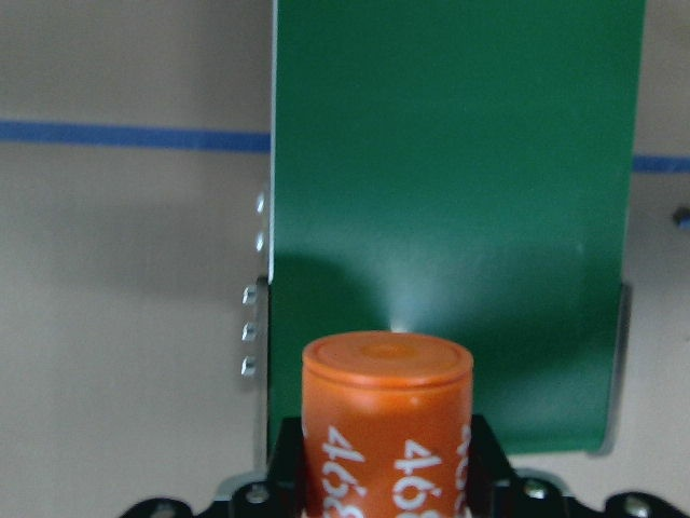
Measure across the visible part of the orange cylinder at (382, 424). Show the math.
Actual size ≈ 4.4 cm
Edge pixels: (303, 424), (469, 424)
Size in pixels = 469 - 303 = 166 px
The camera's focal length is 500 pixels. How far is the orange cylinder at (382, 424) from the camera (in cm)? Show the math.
Distance from the camera = focal length · actual size / size in pixels = 500 · 4.4 / 166 = 13.3 cm
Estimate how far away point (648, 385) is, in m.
0.31
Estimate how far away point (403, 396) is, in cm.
12.1
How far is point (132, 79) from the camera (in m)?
0.24
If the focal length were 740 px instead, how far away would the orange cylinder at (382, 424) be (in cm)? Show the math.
Distance from the camera = focal length · actual size / size in pixels = 740 · 4.4 / 166 = 19.6 cm
